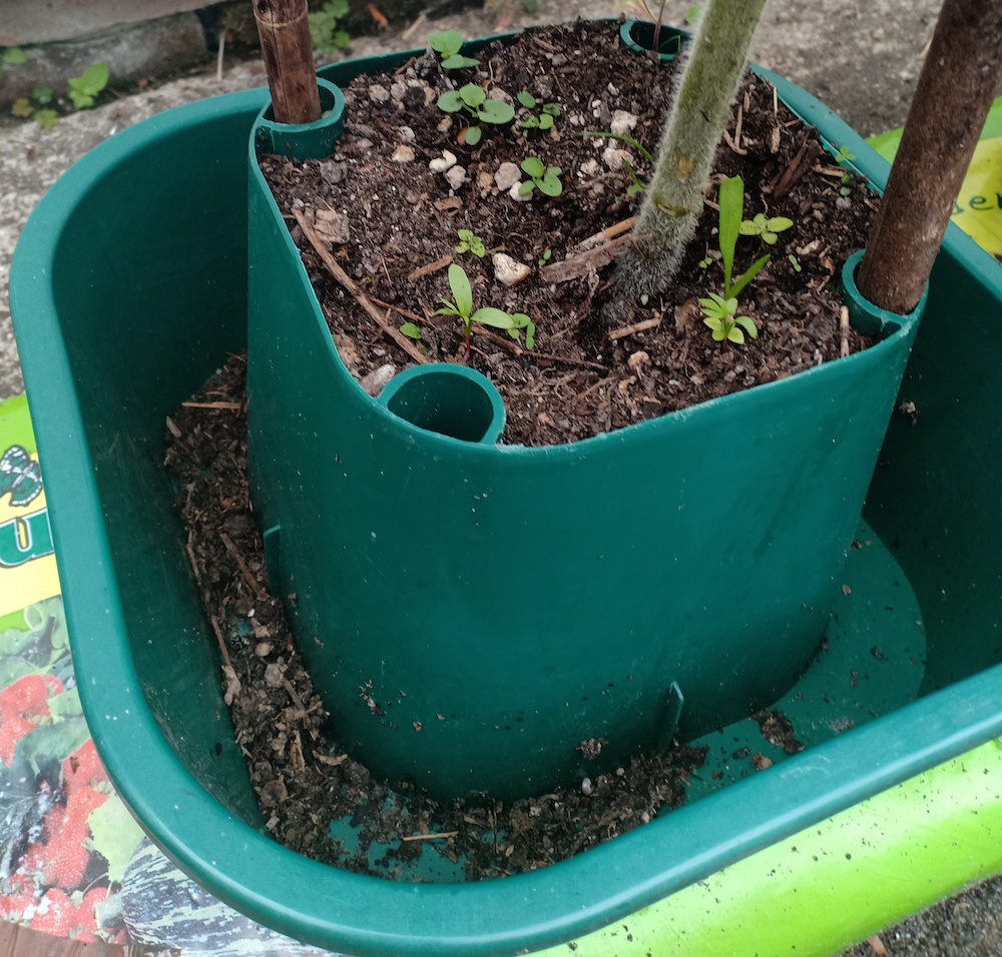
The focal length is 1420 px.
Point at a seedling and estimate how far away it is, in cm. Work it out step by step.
Position in the image: (731, 234)
Endpoints: (729, 177), (736, 294)
Size in the image = √((736 − 729)² + (294 − 177)²) = 117 px
True size ≈ 4.0 cm
Distance = focal length × true size / size in the image = 1420 × 4.0 / 117 = 48.5 cm
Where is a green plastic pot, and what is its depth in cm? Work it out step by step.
Position in the image: (542, 544)
Endpoints: (260, 514), (837, 574)
Size in the image = √((837 − 260)² + (574 − 514)²) = 580 px
True size ≈ 20.0 cm
Distance = focal length × true size / size in the image = 1420 × 20.0 / 580 = 49.0 cm
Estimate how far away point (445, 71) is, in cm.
56.4
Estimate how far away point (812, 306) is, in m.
0.49
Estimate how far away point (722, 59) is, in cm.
44.5
